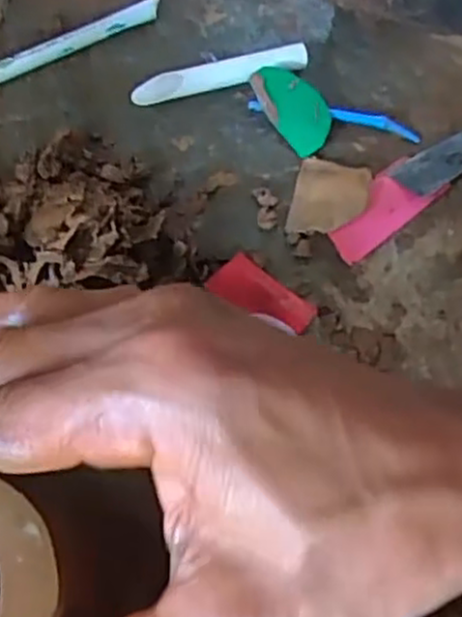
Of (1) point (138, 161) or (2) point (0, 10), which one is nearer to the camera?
(1) point (138, 161)

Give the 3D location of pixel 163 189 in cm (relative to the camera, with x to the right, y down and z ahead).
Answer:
(-5.3, -9.2, 57.5)

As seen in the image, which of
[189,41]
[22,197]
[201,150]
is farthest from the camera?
[189,41]

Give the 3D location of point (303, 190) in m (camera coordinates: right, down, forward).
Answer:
(0.054, -0.090, 0.582)

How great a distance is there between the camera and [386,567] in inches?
6.45

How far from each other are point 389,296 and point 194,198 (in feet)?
0.531

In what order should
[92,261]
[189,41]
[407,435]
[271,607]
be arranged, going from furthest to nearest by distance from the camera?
[189,41], [92,261], [407,435], [271,607]

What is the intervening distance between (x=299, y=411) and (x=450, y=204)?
1.502ft

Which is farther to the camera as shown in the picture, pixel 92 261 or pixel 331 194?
pixel 331 194

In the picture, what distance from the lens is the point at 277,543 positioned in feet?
0.518

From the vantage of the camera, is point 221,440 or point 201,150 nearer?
point 221,440

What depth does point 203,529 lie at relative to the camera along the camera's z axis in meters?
0.161

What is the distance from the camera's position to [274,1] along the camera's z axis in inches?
27.35

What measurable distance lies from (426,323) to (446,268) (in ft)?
0.170

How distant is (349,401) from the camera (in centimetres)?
17.5

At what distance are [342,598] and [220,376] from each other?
2.10 inches

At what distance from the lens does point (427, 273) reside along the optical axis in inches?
21.97

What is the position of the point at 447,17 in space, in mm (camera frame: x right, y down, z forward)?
(185, -252, 678)

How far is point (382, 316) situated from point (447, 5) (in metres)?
0.312

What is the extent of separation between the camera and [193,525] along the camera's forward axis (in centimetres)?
16.3

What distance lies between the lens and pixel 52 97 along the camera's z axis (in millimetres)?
611

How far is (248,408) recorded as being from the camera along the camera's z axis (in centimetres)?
16.0
